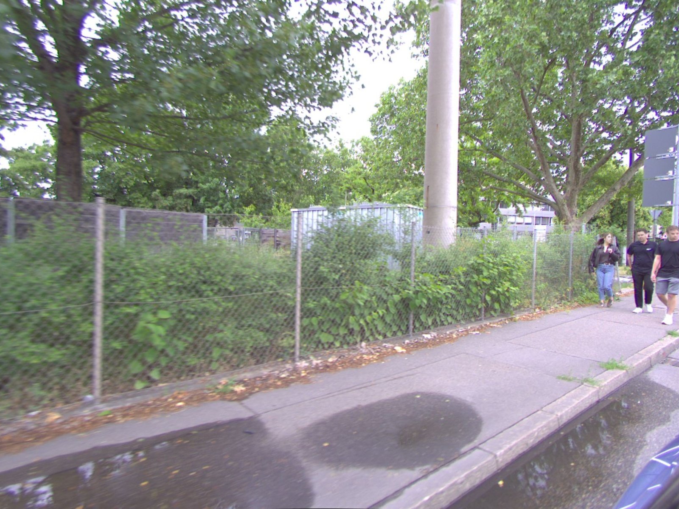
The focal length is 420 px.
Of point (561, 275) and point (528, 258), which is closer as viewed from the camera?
point (528, 258)

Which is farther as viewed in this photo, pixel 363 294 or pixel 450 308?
pixel 450 308

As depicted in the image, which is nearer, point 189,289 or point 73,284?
point 73,284

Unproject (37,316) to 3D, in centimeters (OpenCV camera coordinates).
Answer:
(-234, 47, 321)

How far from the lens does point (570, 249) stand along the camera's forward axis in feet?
33.3

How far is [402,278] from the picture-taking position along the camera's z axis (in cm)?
605

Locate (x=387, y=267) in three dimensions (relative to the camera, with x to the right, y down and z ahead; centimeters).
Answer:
(67, 18, 589)

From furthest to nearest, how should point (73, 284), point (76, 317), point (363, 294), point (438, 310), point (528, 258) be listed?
1. point (528, 258)
2. point (438, 310)
3. point (363, 294)
4. point (76, 317)
5. point (73, 284)

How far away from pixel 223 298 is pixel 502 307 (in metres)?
5.63

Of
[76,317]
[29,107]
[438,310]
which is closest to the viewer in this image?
[29,107]

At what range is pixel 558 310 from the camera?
8542 mm

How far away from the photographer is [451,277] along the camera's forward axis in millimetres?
6692

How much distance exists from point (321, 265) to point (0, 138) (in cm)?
4332

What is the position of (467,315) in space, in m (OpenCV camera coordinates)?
(2.17, 1.00, 7.25)

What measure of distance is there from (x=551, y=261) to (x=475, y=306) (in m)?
4.25

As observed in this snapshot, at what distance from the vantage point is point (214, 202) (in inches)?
1234

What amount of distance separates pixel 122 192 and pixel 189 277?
33.3 metres

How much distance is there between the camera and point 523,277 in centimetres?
816

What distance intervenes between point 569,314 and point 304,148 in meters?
6.51

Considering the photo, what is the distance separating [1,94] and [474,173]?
23.9 meters

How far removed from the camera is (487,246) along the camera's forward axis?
24.4 feet

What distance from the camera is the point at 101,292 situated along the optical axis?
3424 mm

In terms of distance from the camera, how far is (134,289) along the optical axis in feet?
11.6
